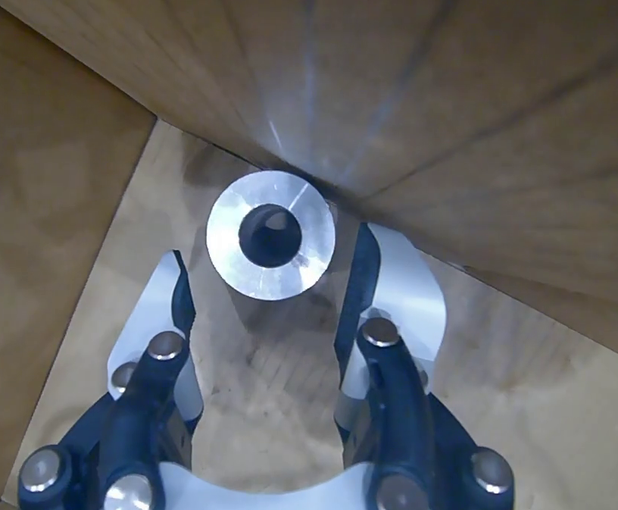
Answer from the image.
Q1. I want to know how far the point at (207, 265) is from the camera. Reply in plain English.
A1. The point at (207, 265) sits about 16.7 cm away.

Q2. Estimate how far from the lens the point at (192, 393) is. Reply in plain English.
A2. The camera is 8.5 cm from the point at (192, 393).

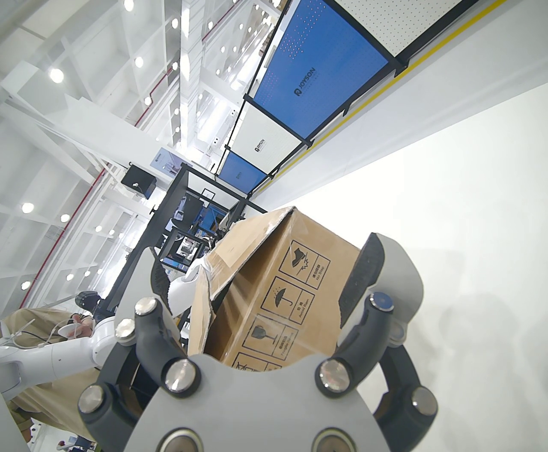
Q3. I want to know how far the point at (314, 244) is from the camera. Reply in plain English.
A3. The point at (314, 244) sits about 19.8 cm away.

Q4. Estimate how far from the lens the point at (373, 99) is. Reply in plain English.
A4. The camera is 204.2 cm from the point at (373, 99).

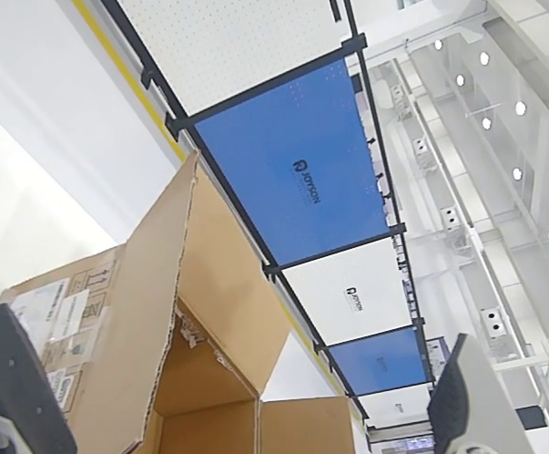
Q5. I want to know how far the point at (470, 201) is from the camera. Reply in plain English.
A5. The point at (470, 201) sits about 706.9 cm away.

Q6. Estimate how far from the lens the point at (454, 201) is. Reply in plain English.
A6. The camera is 688.8 cm from the point at (454, 201).

